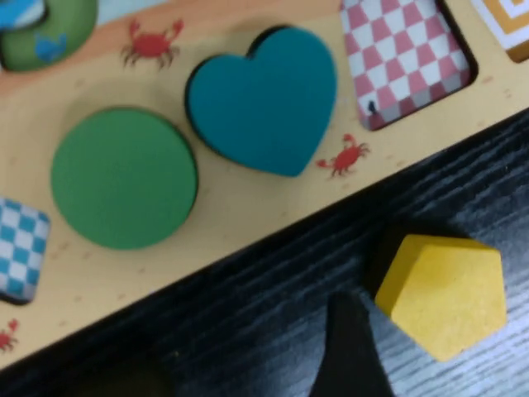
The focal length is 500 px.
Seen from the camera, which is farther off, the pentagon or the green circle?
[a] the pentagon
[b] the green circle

a

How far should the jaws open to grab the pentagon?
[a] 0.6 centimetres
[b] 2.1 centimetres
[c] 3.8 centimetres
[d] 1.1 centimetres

c

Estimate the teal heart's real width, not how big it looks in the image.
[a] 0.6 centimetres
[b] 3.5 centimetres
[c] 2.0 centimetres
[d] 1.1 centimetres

b

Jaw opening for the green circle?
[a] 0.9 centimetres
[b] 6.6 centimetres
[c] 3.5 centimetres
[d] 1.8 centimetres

c

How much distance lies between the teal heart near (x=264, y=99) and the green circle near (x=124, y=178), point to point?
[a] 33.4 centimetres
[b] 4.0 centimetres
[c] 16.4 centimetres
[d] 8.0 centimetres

b

